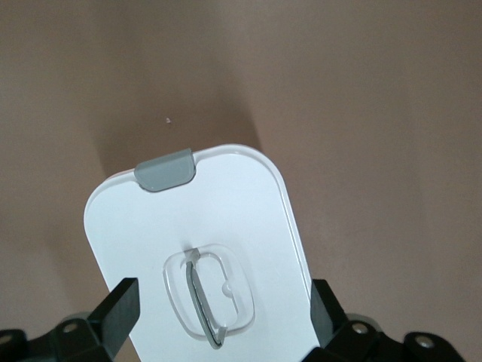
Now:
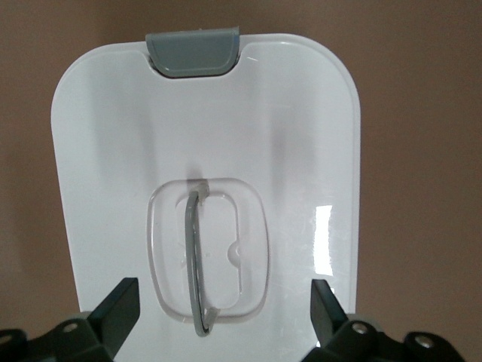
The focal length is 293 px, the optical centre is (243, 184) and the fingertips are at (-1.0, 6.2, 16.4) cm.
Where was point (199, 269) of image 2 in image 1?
[206, 304]
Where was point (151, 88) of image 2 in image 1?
[145, 201]
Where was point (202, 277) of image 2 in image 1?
[209, 309]
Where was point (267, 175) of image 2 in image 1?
[234, 236]
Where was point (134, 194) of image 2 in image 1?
[151, 267]
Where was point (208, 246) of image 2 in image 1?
[208, 289]
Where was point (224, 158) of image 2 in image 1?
[203, 233]
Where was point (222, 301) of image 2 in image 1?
[228, 321]
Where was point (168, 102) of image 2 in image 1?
[158, 206]
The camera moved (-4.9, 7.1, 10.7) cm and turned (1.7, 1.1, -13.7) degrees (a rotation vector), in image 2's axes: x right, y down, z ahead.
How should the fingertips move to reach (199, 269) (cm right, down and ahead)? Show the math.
Same point in image 1: (206, 304)
Lens distortion: small
Without the rotation = (206, 304) rotated by (-1.7, -1.1, 13.7) degrees = (171, 302)
Disparity in y = 302 - 269 = 33 px
Pixels from centre = 302 - 184 = 118 px
Depth = (focal length * move down - pixels from centre * move ahead) / disparity = (293 * 7.1 - 118 * 10.7) / 33 = (2080.3 - 1262.6) / 33 = 817.7 / 33 = 24.8 cm
Right of the camera = (x - centre x) * depth / focal length = (199 - 243) * 24.8 / 293 = -3.7 cm
Down from the camera = (y - centre y) * depth / focal length = (269 - 184) * 24.8 / 293 = 7.2 cm
From the fingertips = (right, down, depth) - fingertips = (-3.7, 7.2, 24.8) - (-1.0, 6.2, 16.4) = (-2.7, 1.0, 8.4) cm
Would the fingertips close on that exact spot? no
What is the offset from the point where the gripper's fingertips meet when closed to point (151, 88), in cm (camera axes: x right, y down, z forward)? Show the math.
Same point in image 1: (145, 201)
Lens distortion: small
Without the rotation = (145, 201) rotated by (-1.7, -1.1, 13.7) degrees = (136, 185)
Disparity in y = 185 - 88 = 97 px
Pixels from centre = 185 - 184 = 1 px
Depth = (focal length * move down - pixels from centre * move ahead) / disparity = (293 * 7.1 - 1 * 10.7) / 97 = (2080.3 - 10.7) / 97 = 2069.6 / 97 = 21.3 cm
Right of the camera = (x - centre x) * depth / focal length = (151 - 243) * 21.3 / 293 = -6.7 cm
Down from the camera = (y - centre y) * depth / focal length = (88 - 184) * 21.3 / 293 = -7.0 cm
From the fingertips = (right, down, depth) - fingertips = (-6.7, -7.0, 21.3) - (-1.0, 6.2, 16.4) = (-5.7, -13.2, 4.9) cm
Would the fingertips close on that exact spot? no
